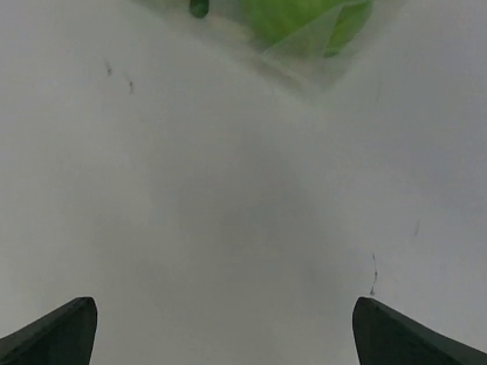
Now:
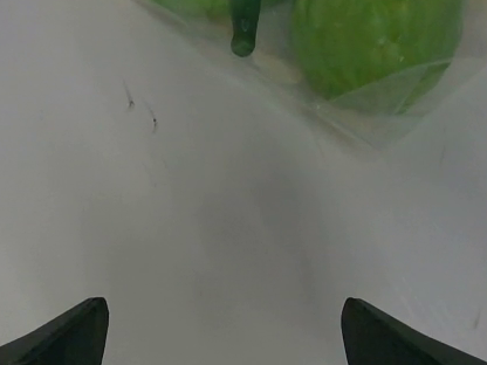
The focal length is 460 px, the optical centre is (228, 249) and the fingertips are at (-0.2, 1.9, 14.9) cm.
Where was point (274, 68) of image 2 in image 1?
[229, 28]
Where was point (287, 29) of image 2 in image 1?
out of view
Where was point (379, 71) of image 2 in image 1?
[309, 15]
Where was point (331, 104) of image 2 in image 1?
[274, 49]
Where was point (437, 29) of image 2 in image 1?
out of view
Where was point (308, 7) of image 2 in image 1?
out of view
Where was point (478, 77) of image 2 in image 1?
[399, 20]
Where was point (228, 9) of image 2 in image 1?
out of view
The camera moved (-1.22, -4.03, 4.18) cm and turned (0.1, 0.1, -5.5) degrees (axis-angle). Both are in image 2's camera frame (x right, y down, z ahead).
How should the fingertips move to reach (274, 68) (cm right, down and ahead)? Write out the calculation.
Same point in image 1: (229, 28)
Lens distortion: small
With the camera's turn undone = (229, 28) rotated by (-0.1, -0.1, 5.5) degrees = (249, 30)
Disparity in y = 30 − 68 = -38 px
Pixels from centre = 30 − 249 = -219 px
Depth = (focal length × move down − pixels from centre × move ahead) / disparity = (460 × (-4.03) − (-219) × 4.18) / (-38) = (-1853.8 − (-915.42)) / (-38) = -938.38 / (-38) = 24.7 cm
Right of the camera = (x − centre x) × depth / focal length = (274 − 228) × 24.7 / 460 = 2.5 cm
Down from the camera = (y − centre y) × depth / focal length = (68 − 249) × 24.7 / 460 = -9.7 cm
Offset = (right, down, depth) − fingertips = (2.5, -9.7, 24.7) − (-0.2, 1.9, 14.9) = (2.7, -11.6, 9.8) cm
Between the fingers? no
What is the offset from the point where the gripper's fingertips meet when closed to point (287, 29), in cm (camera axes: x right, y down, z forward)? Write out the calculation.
Same point in image 1: out of view, so can't triangulate
Estimated depth ≈ 24.4 cm
Right of the camera = (x − centre x) × depth / focal length = (287 − 228) × 24.4 / 460 = 3.1 cm
Down from the camera = (y − centre y) × depth / focal length = (29 − 249) × 24.4 / 460 = -11.7 cm
Offset = (right, down, depth) − fingertips = (3.1, -11.7, 24.4) − (-0.2, 1.9, 14.9) = (3.3, -13.6, 9.5) cm
Between the fingers? no
